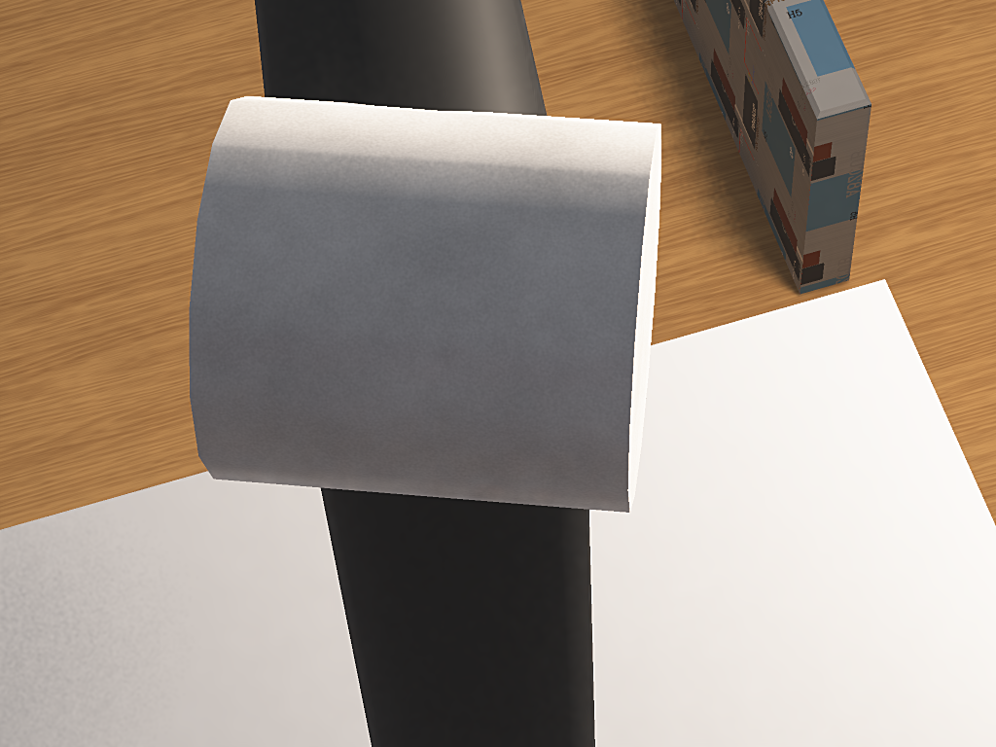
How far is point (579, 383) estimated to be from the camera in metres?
0.61

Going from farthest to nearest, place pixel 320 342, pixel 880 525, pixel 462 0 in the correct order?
pixel 880 525, pixel 462 0, pixel 320 342

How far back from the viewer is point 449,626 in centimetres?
72.1

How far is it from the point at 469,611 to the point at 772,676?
54.8cm

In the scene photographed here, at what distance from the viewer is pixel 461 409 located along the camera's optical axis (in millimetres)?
612

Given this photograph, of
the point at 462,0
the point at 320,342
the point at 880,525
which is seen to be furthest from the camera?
the point at 880,525

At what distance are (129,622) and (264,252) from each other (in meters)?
0.68

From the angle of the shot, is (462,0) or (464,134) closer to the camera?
(464,134)

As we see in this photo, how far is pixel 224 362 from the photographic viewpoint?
0.61 m

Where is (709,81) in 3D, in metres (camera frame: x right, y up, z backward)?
(0.198, 0.274, -2.550)

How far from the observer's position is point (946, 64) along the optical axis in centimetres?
255.7

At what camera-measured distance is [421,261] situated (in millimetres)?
607

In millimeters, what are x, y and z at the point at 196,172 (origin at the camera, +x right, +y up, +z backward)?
(-280, 187, -2531)

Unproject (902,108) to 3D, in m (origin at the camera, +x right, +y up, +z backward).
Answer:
(0.376, 0.247, -2.534)

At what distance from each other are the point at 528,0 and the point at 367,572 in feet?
6.39

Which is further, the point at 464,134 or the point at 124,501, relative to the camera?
the point at 124,501

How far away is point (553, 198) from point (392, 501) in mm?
99

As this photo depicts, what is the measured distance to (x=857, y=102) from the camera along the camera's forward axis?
2.20 metres

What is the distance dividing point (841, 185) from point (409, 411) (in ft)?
5.64

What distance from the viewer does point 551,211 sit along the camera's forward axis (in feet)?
2.00

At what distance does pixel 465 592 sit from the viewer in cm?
70.5

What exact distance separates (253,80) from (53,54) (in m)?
0.20

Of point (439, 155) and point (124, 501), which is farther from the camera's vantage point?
point (124, 501)
